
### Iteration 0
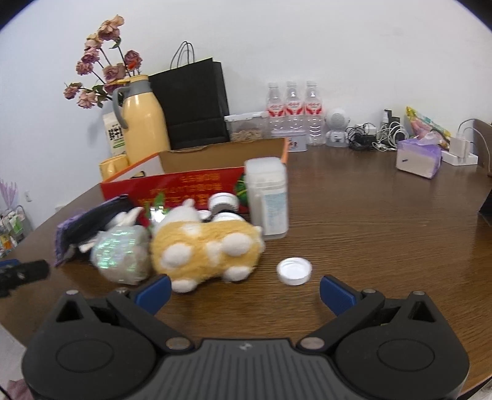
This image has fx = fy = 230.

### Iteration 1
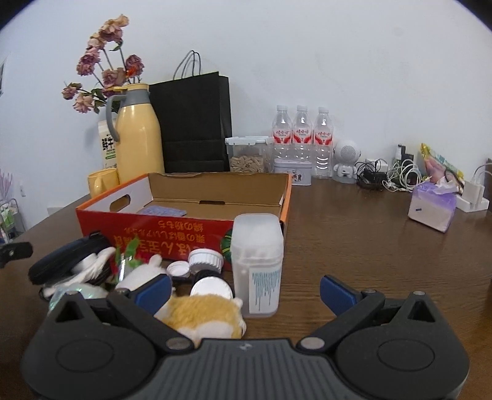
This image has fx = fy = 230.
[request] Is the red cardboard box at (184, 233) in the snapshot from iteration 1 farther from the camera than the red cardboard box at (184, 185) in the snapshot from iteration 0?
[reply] no
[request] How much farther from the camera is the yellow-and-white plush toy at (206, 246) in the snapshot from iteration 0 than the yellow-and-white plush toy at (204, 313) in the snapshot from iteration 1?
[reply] 0.041 m
